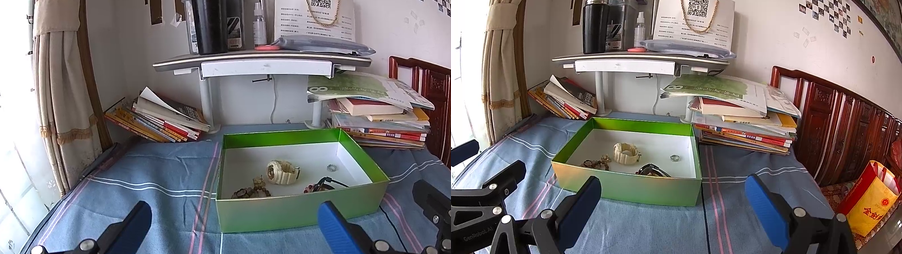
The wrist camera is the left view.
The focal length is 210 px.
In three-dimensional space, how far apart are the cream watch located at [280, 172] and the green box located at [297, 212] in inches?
About 4.2 inches.
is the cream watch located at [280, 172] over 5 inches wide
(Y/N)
N.
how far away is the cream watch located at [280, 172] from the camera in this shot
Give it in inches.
About 14.5 inches.
